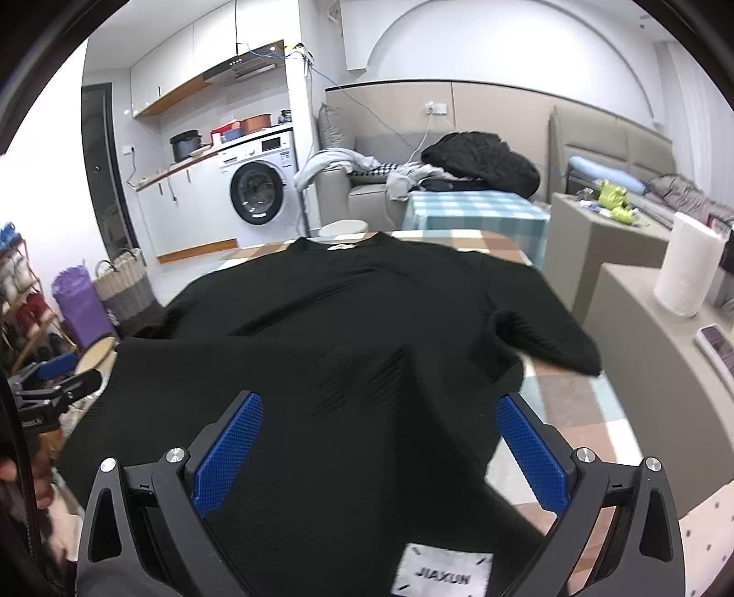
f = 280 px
Find the distance between the spot at (601,391) and the camera. Answer: 8 inches.
I need to know: is the spot at (231,128) over 50 inches from the camera? Answer: Yes.
which of the spot at (474,205) and the spot at (373,274) does the camera see from farther away Answer: The spot at (474,205).
For this image, determine the depth of the spot at (410,276). Answer: 17 inches.
Say how far the spot at (238,299) is from the spot at (601,391). Answer: 21 inches.
